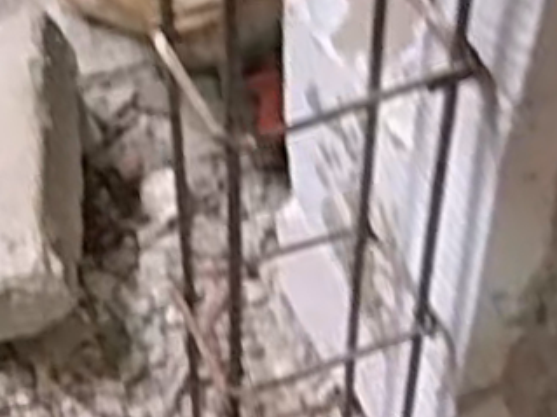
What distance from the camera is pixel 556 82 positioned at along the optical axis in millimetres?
474

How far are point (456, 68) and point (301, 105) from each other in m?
0.284

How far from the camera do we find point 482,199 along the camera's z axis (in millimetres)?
522

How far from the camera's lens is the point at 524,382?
62.7cm

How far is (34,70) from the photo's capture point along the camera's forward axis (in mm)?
974

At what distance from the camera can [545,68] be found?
0.464 meters

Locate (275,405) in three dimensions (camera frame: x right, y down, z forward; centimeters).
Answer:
(-0.4, 15.2, 93.3)

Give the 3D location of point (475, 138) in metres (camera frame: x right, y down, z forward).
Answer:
(0.082, -0.030, 0.508)

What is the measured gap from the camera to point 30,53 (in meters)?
0.988

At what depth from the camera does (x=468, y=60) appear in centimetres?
47.7

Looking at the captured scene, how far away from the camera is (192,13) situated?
948 millimetres

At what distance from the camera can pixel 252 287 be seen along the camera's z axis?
3.293 ft

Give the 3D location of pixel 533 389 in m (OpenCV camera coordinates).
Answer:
(0.130, 0.093, 0.632)
